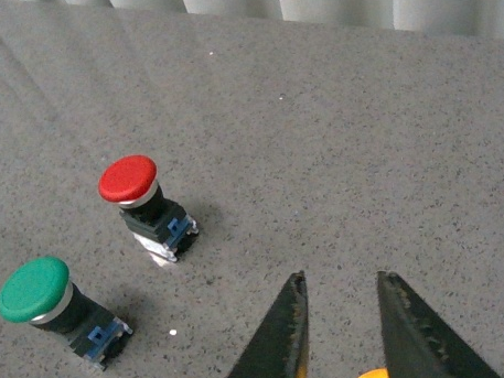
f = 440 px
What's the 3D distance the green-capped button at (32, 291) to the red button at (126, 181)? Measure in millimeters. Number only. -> 82
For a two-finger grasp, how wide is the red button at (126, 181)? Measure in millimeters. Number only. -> 38
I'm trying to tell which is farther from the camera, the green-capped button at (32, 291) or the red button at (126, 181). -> red button
